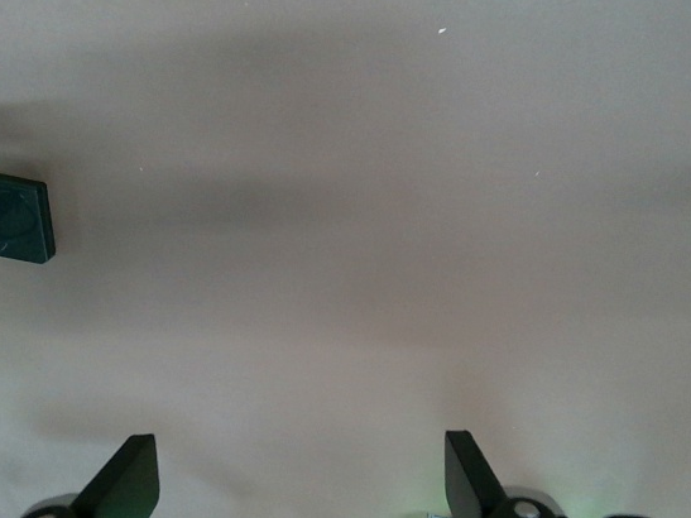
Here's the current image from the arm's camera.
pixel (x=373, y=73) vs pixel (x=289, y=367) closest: pixel (x=373, y=73)
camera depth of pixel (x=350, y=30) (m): 0.360
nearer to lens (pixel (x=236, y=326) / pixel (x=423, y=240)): pixel (x=423, y=240)
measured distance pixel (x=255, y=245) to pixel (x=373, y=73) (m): 0.186
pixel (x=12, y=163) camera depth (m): 0.438
